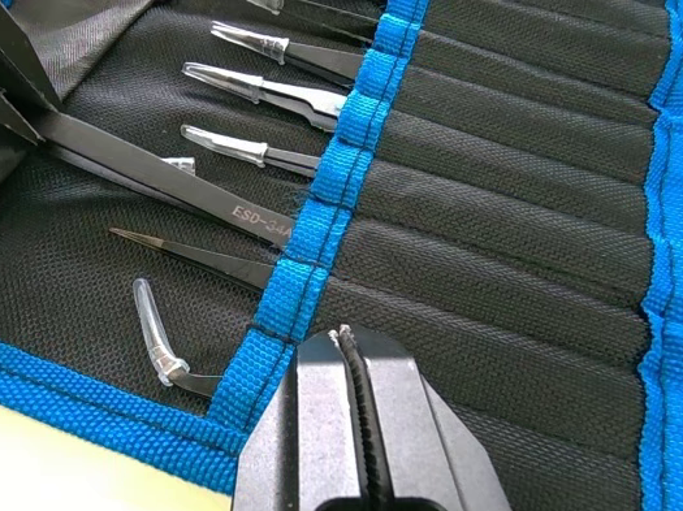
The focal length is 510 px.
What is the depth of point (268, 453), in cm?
6.4
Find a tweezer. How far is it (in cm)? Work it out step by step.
Position in the image: (320, 107)
Endpoints: (202, 63), (339, 115)
Apparent size = sqrt((339 - 202)^2 + (115 - 63)^2) = 147 px
Actual size ≈ 4.3 cm
Depth = focal length * actual size / apparent size = 510 * 4.3 / 147 = 14.9 cm
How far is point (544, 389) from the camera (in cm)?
10.6
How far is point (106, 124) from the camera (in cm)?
13.7
